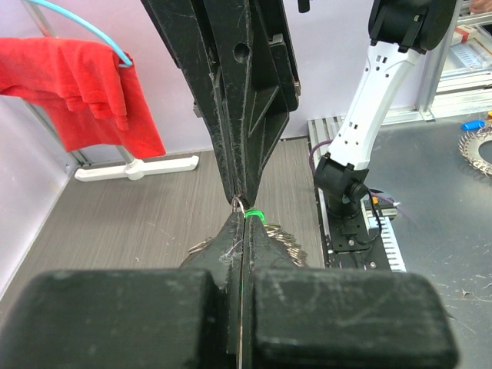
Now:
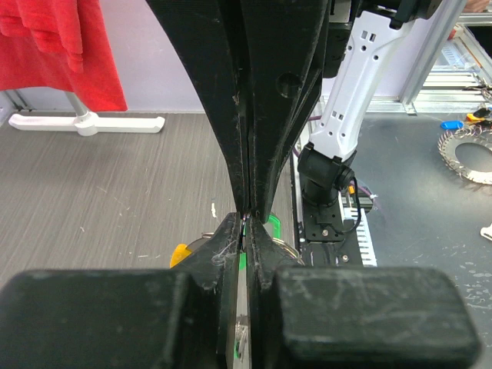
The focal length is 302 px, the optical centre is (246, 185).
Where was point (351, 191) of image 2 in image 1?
[375, 201]
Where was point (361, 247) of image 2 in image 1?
[388, 254]
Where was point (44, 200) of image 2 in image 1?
[105, 237]
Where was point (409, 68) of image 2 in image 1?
[418, 78]
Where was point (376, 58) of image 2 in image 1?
moved
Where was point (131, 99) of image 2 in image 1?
[167, 144]
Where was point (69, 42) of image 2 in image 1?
[116, 108]
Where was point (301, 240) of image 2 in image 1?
[329, 251]
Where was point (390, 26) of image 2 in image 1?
moved
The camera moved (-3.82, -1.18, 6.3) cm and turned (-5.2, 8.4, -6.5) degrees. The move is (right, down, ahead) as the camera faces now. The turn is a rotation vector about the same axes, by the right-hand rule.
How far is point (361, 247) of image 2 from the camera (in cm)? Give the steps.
In image 1: (388, 254)
Lens distortion: small
Corrected for the turn = (388, 254) rotated by (5.2, -8.4, 6.5) degrees = (329, 235)
Shift in x = 329 - 361 = -32 px
Pixels from centre = 329 - 246 = 83 px
Depth = (focal length · move right - pixels from centre · move ahead) / shift = (302 · (-3.82) - 83 · 6.3) / (-32) = (-1153.64 - 522.9) / (-32) = -1676.54 / (-32) = 52.4 cm
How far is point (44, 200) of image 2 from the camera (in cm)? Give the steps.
In image 1: (105, 237)
Lens distortion: small
Corrected for the turn = (105, 237) rotated by (5.2, -8.4, 6.5) degrees = (44, 192)
Shift in y = 192 - 200 = -8 px, too small to triangulate
Depth by eye ≈ 59.8 cm
